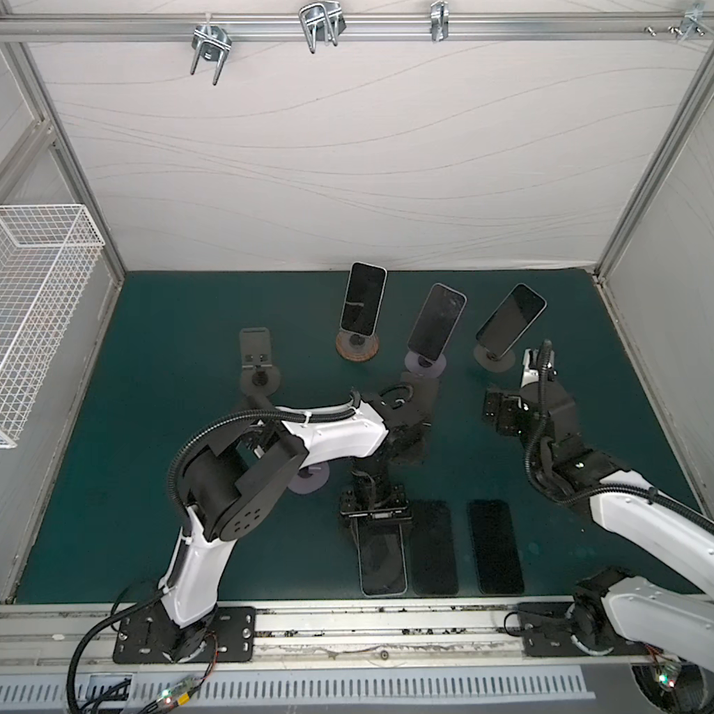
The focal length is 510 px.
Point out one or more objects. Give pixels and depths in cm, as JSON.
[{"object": "phone on wooden stand", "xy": [370, 278], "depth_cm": 100.8}, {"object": "phone on black folding stand", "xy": [498, 563], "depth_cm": 81.6}, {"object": "grey round stand", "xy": [259, 379], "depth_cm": 105.8}, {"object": "wooden round stand", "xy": [355, 349], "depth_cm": 110.1}, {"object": "white slotted cable duct", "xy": [470, 685], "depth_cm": 71.4}]
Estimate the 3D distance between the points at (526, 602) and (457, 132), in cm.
82.0
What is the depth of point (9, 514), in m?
0.851
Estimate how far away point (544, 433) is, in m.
0.653
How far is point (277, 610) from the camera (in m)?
0.787
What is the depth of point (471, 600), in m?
0.789
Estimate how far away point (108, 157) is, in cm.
103.7
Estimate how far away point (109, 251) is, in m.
1.198
